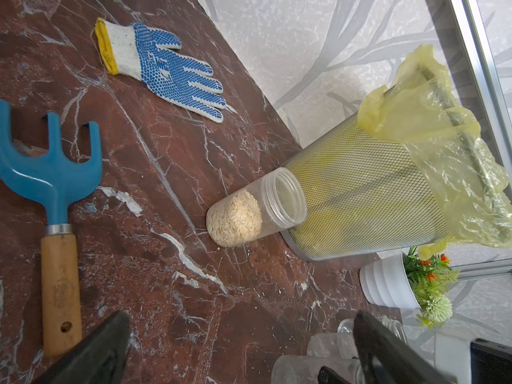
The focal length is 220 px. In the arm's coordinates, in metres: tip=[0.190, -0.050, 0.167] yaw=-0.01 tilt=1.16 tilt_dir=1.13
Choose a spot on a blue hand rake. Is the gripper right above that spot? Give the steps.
Blue hand rake: at (48, 171)
Where the gripper would land: (114, 327)
Error right in the image ~ -0.085 m
Error up in the image ~ 0.104 m
Image right, in the arm's axes = (cos(yaw), sin(yaw)) = (cos(-0.01), sin(-0.01)) = (1.000, -0.010)
Image up, in the arm's axes = (-sin(yaw), cos(yaw)) = (0.010, 1.000)
Move = error right * image right + error up * image up = -0.085 * (1.000, -0.010) + 0.104 * (0.010, 1.000) = (-0.084, 0.105) m
New position = tip + move = (0.190, -0.050) + (-0.084, 0.105) = (0.106, 0.055) m
Distance to move = sqrt((-0.084)**2 + 0.105**2) = 0.134 m
Lined up (within 0.02 m)? 0.134 >= 0.02, so no
